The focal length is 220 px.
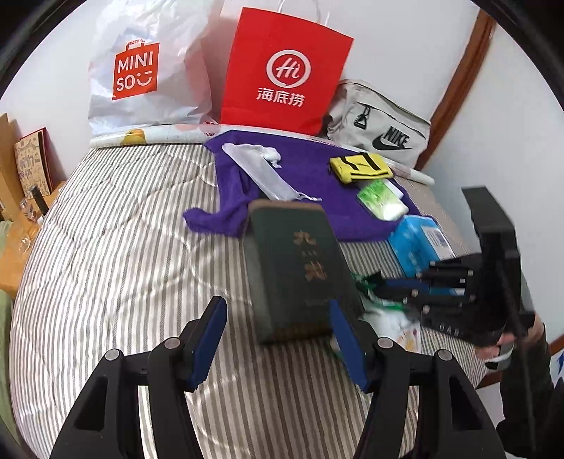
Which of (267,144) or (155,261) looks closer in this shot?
(155,261)

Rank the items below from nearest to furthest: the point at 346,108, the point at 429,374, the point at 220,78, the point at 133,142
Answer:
the point at 429,374, the point at 133,142, the point at 220,78, the point at 346,108

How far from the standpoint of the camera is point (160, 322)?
164 mm

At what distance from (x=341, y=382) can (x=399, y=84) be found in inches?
29.40

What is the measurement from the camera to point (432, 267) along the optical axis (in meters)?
0.206

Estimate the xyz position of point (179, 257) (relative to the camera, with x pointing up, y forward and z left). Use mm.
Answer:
(-14, 210, 103)

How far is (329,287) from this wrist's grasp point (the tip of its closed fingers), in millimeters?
48

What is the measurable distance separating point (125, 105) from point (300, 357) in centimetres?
44.1

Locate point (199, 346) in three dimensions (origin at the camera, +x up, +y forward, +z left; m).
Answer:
(-0.041, 0.076, 0.032)

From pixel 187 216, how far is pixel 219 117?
30.6 cm

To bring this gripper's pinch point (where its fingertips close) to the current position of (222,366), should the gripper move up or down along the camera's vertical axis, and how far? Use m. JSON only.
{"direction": "down", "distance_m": 0.068}

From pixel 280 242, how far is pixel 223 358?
0.110 meters

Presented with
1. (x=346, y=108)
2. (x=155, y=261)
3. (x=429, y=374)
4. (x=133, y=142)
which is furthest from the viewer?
(x=346, y=108)

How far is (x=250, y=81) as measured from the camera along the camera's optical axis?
0.328 meters

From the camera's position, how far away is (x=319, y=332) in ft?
0.579

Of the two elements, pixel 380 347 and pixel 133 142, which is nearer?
pixel 380 347

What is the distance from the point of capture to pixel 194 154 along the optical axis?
1.058 feet

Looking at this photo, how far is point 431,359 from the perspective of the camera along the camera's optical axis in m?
0.064

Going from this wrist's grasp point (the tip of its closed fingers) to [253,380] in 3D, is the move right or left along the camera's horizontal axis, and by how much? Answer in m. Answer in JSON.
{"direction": "left", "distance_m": 0.021}

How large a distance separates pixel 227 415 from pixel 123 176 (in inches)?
13.13

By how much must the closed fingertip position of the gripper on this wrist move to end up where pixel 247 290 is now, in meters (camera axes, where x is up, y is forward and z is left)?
(-0.011, 0.079, 0.030)

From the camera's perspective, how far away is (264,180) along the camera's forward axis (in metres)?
0.259

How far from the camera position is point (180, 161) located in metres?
0.304

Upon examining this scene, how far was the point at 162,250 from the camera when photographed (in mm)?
208

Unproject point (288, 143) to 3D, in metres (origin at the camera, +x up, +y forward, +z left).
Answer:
(0.183, 0.365, -0.018)

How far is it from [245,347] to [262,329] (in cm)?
3.4

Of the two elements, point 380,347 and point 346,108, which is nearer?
point 380,347
